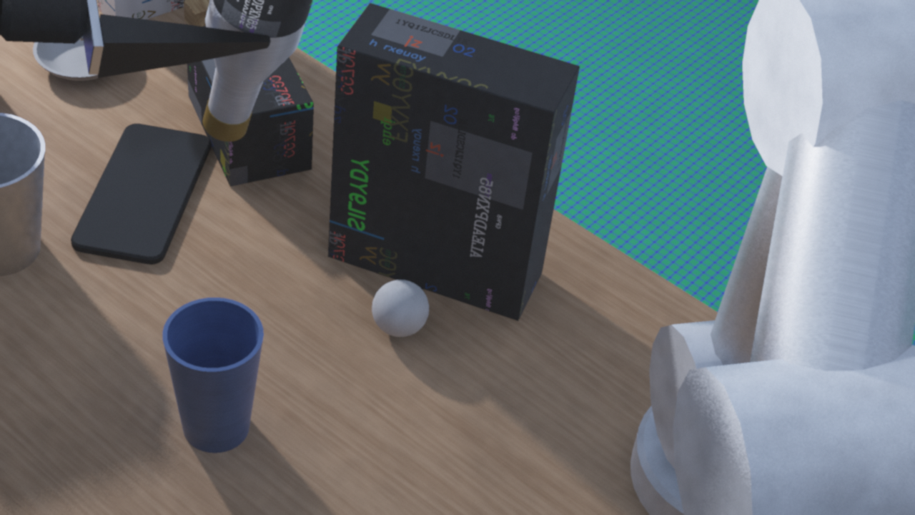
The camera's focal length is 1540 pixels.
From the box at column 446, row 158 to the cup at column 216, row 390 it is 0.24 m.
The vector from the point at column 576, row 137 to the phone at column 141, row 194 has a length of 1.15 m.
Ranking the phone at column 141, row 194 and the point at column 675, row 167 by depth, the farther comes out as the point at column 675, row 167.
